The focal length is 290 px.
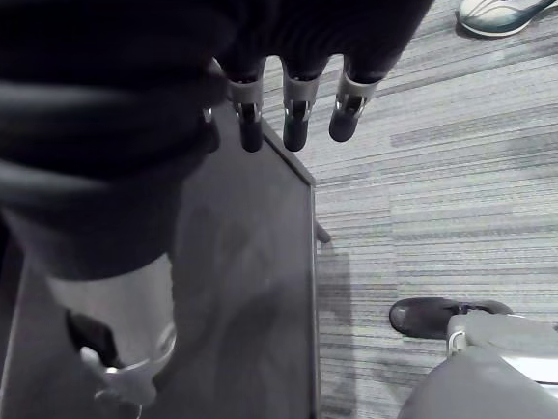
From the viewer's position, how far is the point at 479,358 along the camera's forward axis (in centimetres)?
18.8

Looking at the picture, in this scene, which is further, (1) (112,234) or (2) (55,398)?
(2) (55,398)

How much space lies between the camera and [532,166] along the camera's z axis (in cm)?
58.3

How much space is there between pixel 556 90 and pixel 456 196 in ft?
0.935

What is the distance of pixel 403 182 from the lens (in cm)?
67.7

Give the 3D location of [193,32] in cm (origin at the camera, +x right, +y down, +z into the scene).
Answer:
(-1.5, -3.0, 4.9)

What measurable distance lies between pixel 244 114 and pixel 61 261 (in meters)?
0.116

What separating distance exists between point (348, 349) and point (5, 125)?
69.3 cm

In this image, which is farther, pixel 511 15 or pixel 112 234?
pixel 511 15

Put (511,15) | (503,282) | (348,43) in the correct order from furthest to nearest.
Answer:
(511,15), (503,282), (348,43)

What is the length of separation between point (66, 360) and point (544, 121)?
2.675ft

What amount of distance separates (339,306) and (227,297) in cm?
49.8

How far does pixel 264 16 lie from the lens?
6.3cm

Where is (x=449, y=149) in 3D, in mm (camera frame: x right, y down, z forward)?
(372, -132, 657)

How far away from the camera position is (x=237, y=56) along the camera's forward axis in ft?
0.257

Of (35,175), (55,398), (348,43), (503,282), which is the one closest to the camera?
(35,175)

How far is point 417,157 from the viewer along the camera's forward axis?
0.681m

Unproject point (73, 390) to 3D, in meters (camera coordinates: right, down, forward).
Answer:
(-0.080, 0.070, 0.107)

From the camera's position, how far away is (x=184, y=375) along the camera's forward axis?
0.561 feet

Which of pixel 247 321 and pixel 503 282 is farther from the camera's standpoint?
pixel 503 282

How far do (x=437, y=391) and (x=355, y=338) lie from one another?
0.505 meters

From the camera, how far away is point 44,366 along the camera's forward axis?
0.330 ft

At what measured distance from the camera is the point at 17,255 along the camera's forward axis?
0.099 m
